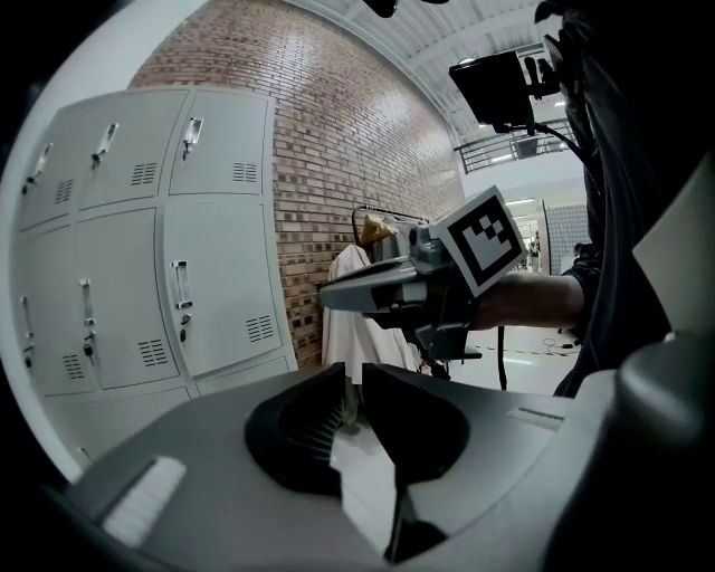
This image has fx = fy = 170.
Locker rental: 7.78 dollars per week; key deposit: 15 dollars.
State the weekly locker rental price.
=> 7.78 dollars
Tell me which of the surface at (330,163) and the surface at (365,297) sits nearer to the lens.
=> surface at (365,297)
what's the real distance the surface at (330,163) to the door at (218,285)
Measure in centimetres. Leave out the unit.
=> 109.5
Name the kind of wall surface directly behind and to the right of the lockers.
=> a brick wall
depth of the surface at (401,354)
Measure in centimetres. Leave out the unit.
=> 82.3
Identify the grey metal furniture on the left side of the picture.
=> lockers
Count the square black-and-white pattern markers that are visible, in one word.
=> one
